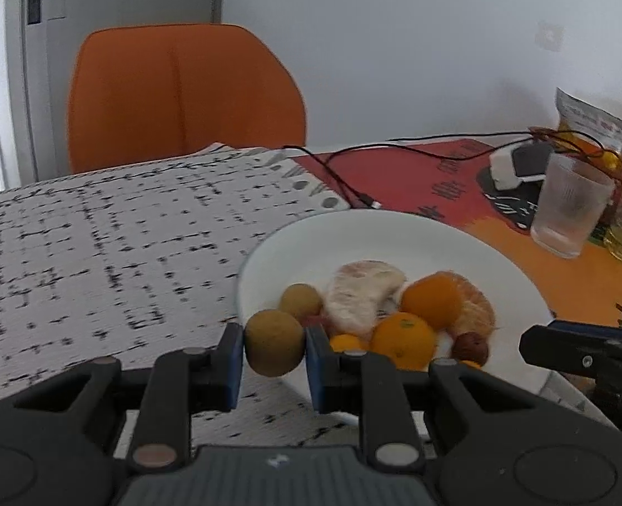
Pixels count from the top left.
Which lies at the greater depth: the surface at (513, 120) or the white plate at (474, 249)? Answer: surface at (513, 120)
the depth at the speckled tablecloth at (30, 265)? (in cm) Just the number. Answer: 27.2
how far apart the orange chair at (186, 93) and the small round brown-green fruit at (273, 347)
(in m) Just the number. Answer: 0.702
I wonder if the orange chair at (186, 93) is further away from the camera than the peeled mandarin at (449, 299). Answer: Yes.
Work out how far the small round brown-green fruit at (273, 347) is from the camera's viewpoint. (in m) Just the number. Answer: 0.138
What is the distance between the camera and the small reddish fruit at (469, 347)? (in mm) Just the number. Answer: 236
